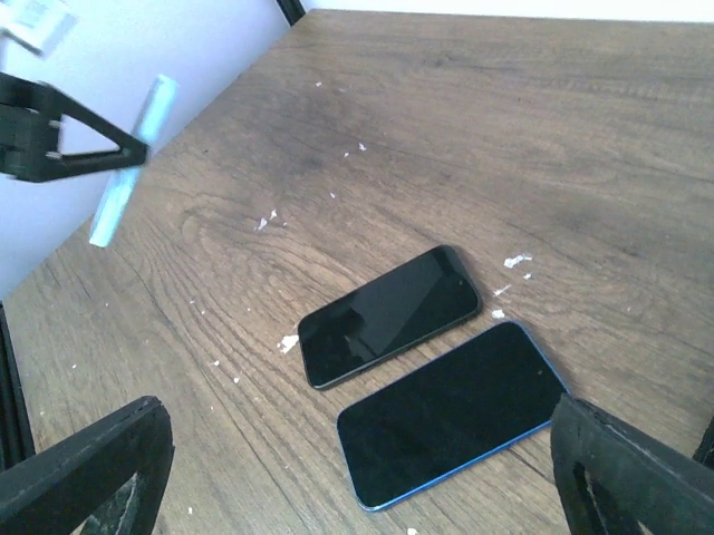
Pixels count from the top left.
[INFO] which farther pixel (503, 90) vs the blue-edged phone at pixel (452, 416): pixel (503, 90)
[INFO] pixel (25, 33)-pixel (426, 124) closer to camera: pixel (25, 33)
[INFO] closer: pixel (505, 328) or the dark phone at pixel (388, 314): pixel (505, 328)
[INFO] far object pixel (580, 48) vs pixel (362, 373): pixel (580, 48)
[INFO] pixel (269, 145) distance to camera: 0.576 metres
